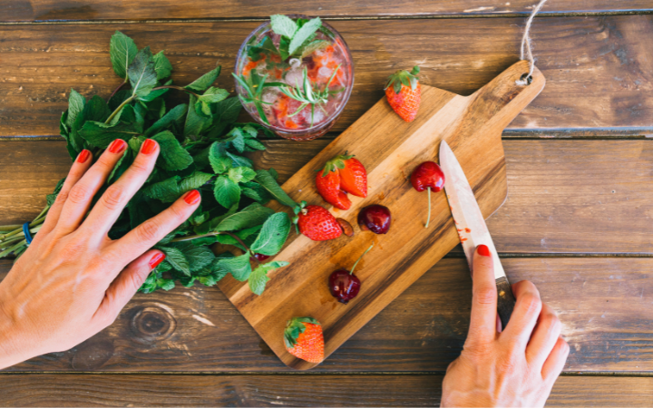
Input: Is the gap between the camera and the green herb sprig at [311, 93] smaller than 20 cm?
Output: No
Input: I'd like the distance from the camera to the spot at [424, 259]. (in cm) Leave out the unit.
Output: 42.2
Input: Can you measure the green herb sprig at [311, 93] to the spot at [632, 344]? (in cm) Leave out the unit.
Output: 40.7
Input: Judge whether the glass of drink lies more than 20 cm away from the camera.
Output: Yes
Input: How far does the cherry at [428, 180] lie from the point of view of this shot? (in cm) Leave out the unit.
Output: 40.2
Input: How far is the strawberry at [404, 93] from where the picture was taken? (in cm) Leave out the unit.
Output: 40.2
